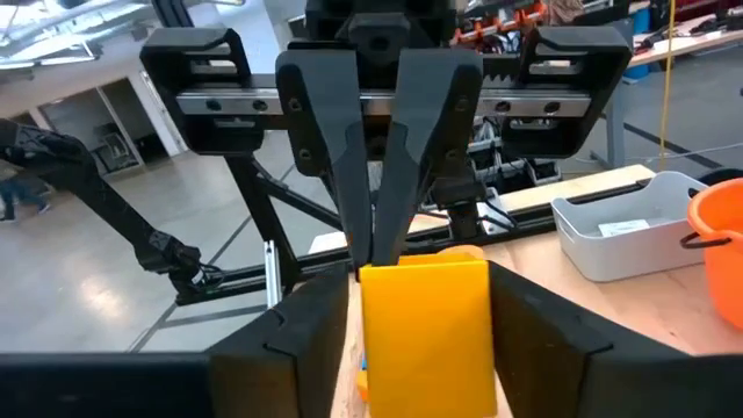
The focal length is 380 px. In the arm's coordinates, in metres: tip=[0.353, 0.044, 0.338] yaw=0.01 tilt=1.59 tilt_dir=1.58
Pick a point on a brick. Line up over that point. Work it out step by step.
Brick: at (424, 319)
Where the gripper would land: (408, 275)
Gap right in the picture ≈ 0.002 m
Gap up in the picture ≈ -0.021 m
Picture right, in the arm's axes = (cos(yaw), sin(yaw)) = (cos(0.01), sin(0.01)) = (1.000, 0.010)
Picture up, in the arm's axes = (-sin(yaw), cos(yaw)) = (-0.010, 1.000)
Move = gap right × picture right + gap up × picture up = 0.002 × (1.000, 0.010) + (-0.021) × (-0.010, 1.000) = (0.002, -0.021) m
New position = tip + move = (0.353, 0.044) + (0.002, -0.021) = (0.355, 0.023) m
Distance to move = √(0.002² + (-0.021)²) = 0.021 m
Already lined up (within 0.02 m)? 0.021 ≥ 0.02, so no
